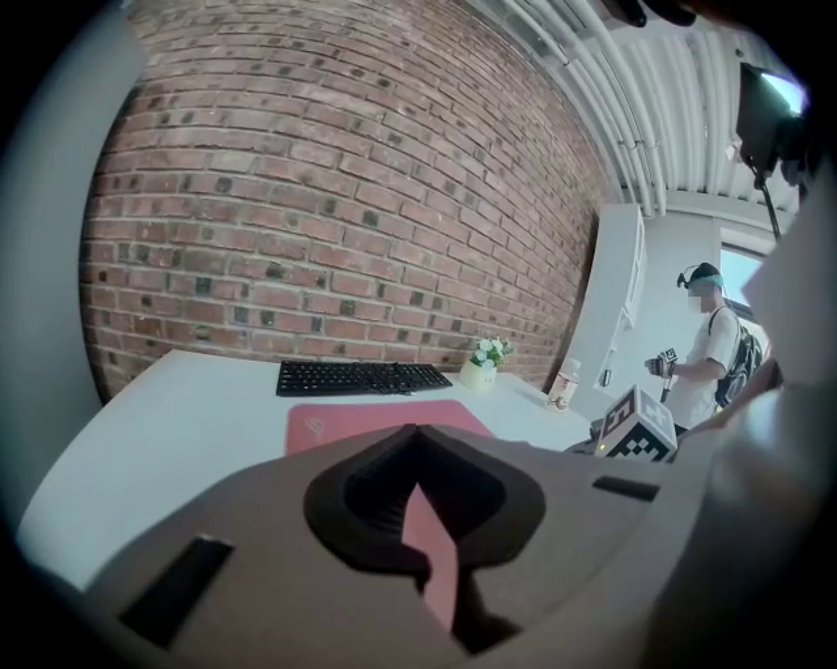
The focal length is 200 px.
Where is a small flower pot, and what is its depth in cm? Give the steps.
Location: (475, 376)
Edges: (460, 373), (493, 382)
Size in pixels = √((493 - 460)² + (382 - 373)²) = 34 px
True size ≈ 11.2 cm
Distance from the camera = focal length × true size / size in pixels = 200 × 11.2 / 34 = 65.9 cm
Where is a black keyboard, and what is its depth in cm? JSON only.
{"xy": [301, 379], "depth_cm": 37.9}
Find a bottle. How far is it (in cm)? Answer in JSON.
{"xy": [565, 384], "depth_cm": 53.3}
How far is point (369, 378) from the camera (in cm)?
46.6
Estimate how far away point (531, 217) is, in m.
0.703
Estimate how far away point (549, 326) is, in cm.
102.2
